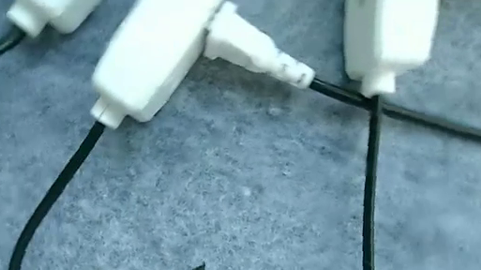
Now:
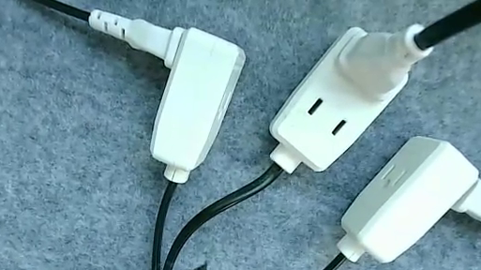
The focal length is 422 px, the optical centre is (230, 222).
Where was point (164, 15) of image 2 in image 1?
out of view
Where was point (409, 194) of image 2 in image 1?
[137, 17]
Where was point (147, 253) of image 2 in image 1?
out of view
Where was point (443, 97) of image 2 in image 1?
out of view
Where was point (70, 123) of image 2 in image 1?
out of view
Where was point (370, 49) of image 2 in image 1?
out of view
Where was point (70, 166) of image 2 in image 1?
out of view
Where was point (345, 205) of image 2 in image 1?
hidden
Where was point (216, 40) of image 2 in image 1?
out of view
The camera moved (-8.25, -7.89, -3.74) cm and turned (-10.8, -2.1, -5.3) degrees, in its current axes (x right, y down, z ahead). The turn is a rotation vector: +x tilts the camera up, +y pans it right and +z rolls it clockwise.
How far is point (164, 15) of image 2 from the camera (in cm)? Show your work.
Same point in image 1: out of view, so can't triangulate
Estimated depth ≈ 17.0 cm
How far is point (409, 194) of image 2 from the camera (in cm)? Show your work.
Same point in image 1: (137, 17)
Lens distortion: small
With the camera's turn undone = (137, 17) rotated by (10.8, 2.1, 5.3) degrees = (168, -99)
Shift in y = -99 - 194 = -293 px
Pixels from centre = -99 - 222 = -321 px
Depth = (focal length · move down - pixels from centre · move ahead) / shift = (422 · (-7.89) - (-321) · (-3.74)) / (-293) = (-3329.58 - 1200.54) / (-293) = -4530.12 / (-293) = 15.5 cm
